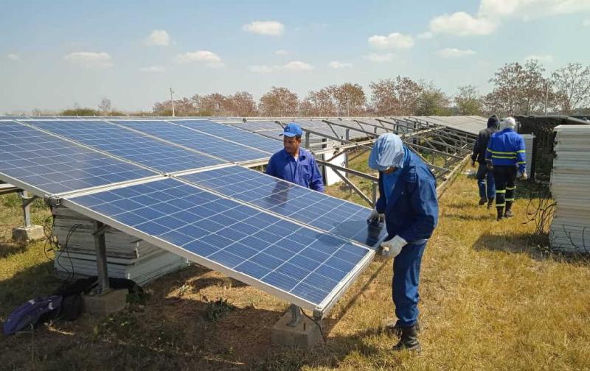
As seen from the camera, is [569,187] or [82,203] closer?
[82,203]

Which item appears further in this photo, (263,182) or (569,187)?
(569,187)

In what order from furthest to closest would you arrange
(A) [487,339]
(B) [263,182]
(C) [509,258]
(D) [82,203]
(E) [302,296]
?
(C) [509,258] > (B) [263,182] > (A) [487,339] > (D) [82,203] > (E) [302,296]

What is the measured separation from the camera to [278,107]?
2036 inches

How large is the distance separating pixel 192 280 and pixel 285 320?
238 centimetres

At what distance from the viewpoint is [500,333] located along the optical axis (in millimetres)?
4398

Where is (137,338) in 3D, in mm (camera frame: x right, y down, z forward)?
(-1765, 1715, 4449)

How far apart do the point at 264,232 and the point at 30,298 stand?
12.7 ft

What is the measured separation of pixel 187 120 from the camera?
9.77 metres

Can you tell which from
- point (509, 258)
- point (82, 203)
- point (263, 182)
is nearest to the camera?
point (82, 203)

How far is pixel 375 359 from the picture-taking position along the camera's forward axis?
395cm

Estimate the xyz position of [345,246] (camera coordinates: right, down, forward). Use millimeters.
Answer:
(502, 612, 3945)

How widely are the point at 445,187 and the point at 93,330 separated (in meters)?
9.67

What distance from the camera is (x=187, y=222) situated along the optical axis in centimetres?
376

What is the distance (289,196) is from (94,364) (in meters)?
2.75

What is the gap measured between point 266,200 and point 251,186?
0.50 metres

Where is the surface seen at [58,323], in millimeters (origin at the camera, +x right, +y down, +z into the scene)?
(-2873, 1681, 4824)

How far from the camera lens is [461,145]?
18.2 metres

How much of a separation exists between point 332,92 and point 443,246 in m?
46.4

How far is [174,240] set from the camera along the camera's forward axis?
11.1ft

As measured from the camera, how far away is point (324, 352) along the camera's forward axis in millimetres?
4070

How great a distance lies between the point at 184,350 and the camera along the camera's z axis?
13.9 ft

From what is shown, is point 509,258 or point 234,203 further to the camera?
point 509,258
